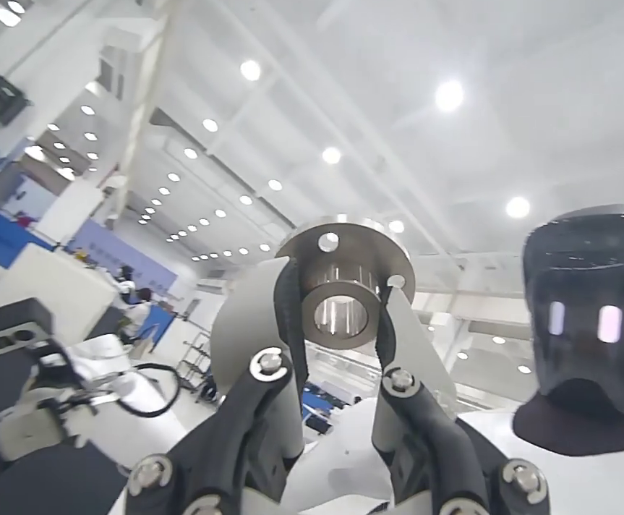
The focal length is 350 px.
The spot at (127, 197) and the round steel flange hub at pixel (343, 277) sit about 9.30 m from each other.
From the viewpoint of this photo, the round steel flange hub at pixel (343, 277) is 0.13 m away.
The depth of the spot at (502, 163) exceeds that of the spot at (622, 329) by 4.61 m.
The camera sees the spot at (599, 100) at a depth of 3.77 m.
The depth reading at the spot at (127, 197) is 8.30 m.
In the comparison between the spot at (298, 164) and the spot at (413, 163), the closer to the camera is the spot at (413, 163).
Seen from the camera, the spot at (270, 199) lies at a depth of 8.10 m.
